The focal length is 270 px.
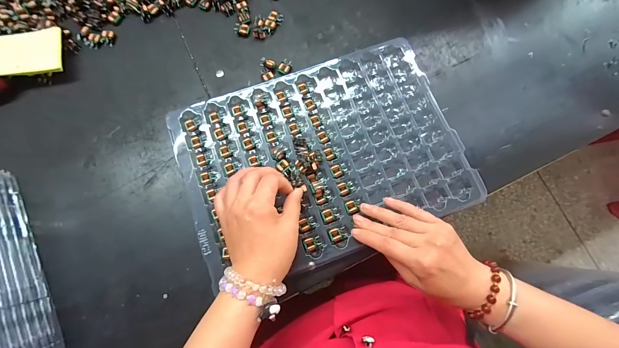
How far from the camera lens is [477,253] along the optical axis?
3.344 feet

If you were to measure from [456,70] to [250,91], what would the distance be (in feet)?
0.947

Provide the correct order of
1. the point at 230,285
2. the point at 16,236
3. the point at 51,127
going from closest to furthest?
the point at 230,285, the point at 16,236, the point at 51,127

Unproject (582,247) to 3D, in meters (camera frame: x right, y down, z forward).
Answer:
(1.033, 0.277, 1.002)

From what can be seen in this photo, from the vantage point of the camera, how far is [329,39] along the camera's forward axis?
0.381m

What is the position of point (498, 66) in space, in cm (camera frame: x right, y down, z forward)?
(26.8, -15.3, 37.6)

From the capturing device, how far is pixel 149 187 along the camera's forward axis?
333mm

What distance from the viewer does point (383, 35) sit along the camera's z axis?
386 millimetres

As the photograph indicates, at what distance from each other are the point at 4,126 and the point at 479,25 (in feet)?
2.166

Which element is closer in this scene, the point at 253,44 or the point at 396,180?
the point at 396,180

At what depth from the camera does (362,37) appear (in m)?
0.384

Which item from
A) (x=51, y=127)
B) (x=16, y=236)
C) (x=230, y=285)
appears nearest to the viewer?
(x=230, y=285)

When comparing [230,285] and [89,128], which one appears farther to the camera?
[89,128]

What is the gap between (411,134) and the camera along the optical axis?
33.8cm

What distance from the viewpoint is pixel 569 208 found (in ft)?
3.391

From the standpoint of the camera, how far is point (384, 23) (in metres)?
0.392

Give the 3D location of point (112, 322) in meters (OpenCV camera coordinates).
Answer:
(-0.222, 0.168, 0.299)

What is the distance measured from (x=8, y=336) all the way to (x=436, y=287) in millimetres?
412

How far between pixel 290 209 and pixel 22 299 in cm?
29.8

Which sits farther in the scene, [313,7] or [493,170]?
[313,7]

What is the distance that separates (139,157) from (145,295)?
167mm

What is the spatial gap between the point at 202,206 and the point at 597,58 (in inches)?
22.87

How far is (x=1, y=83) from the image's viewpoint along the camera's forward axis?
13.40 inches
